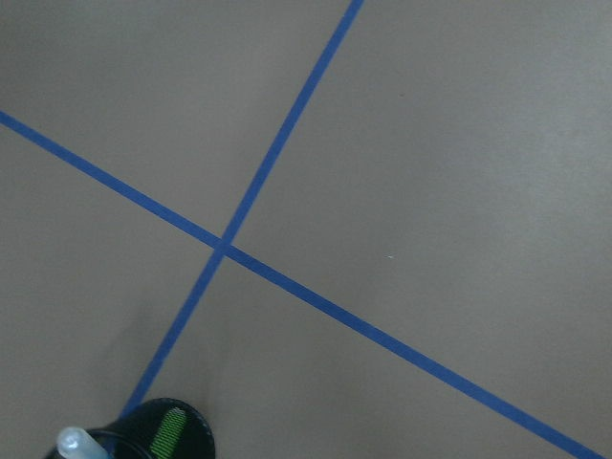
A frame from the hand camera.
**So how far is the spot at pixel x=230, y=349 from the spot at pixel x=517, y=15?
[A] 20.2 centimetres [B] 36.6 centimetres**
B

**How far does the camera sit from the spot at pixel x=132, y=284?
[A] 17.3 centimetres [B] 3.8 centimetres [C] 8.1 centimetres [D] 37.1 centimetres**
D

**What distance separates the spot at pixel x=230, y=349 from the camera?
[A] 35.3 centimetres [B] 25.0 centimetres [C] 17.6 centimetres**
A

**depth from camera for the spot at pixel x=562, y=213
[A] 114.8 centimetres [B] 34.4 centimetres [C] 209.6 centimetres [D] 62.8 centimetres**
B

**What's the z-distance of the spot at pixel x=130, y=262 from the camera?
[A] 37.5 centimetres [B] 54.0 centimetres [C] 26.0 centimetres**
A

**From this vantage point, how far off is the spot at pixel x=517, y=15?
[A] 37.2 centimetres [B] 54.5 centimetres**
A

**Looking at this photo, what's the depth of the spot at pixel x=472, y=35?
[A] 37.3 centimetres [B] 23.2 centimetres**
A

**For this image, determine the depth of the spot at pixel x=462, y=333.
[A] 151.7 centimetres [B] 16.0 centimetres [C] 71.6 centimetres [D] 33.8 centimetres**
D

